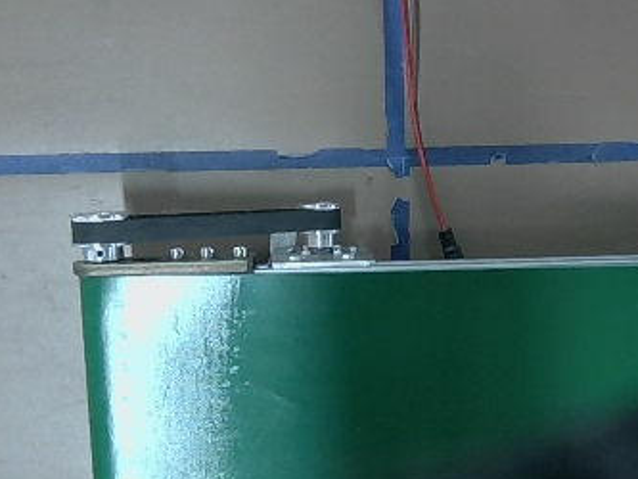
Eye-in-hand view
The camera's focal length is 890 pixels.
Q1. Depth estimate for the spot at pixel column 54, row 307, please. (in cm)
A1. 47.5

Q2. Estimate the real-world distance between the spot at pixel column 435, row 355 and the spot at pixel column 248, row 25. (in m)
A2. 0.192

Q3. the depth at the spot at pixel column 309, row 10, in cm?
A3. 45.8

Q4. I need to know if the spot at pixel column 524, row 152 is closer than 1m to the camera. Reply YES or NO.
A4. YES

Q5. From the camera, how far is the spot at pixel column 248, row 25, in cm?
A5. 45.8

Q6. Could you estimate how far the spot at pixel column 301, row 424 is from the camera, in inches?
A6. 16.1

